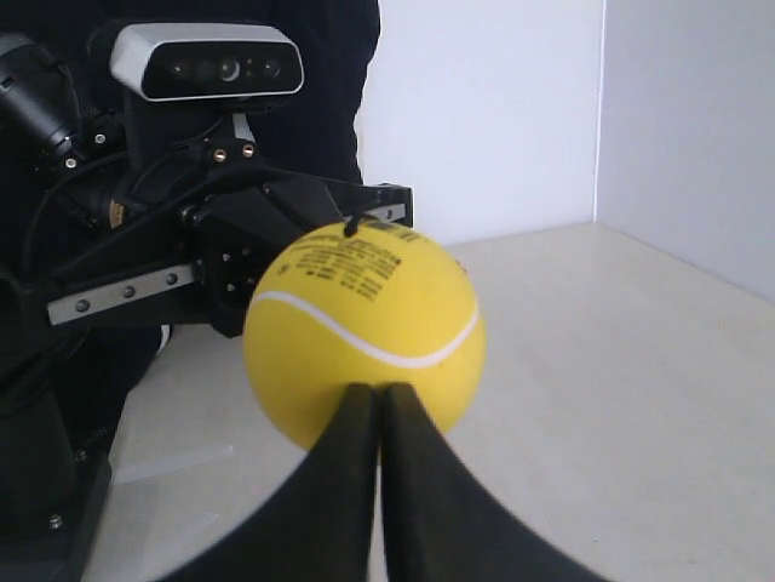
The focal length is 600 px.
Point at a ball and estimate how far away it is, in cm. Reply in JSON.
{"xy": [372, 306], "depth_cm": 11.7}
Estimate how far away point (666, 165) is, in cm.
81.9
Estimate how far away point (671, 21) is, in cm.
76.2
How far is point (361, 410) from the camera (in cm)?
10.2
